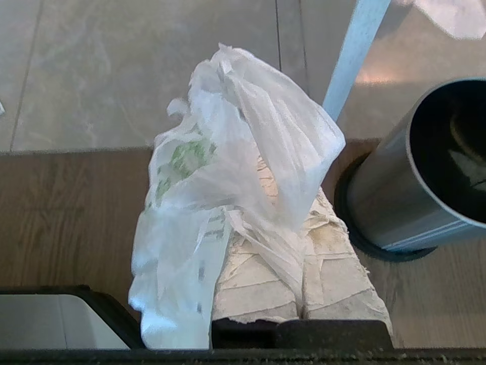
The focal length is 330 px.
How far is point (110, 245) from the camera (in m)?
0.66
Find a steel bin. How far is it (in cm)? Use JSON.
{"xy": [381, 203], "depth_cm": 49.7}
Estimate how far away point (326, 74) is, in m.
0.56
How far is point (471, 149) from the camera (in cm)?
49.6
